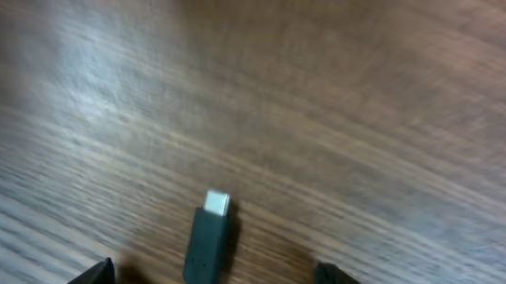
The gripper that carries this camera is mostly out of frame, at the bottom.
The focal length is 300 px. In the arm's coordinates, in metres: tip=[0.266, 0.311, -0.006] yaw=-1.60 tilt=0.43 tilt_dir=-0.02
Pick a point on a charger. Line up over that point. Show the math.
Charger: at (203, 250)
Where the gripper would land: (215, 277)
Error right in the image ≈ -0.003 m
Error up in the image ≈ 0.009 m
Image right, in the arm's axes = (cos(yaw), sin(yaw)) = (cos(-1.60), sin(-1.60)) = (-0.029, -1.000)
Image up, in the arm's axes = (-sin(yaw), cos(yaw)) = (1.000, -0.029)
Move = error right × image right + error up × image up = -0.003 × (-0.029, -1.000) + 0.009 × (1.000, -0.029) = (0.009, 0.003) m
New position = tip + move = (0.266, 0.311) + (0.009, 0.003) = (0.275, 0.314) m
Distance to move = √(0.009² + 0.003²) = 0.009 m
Already lined up (within 0.02 m)? 0.009 < 0.02, so yes
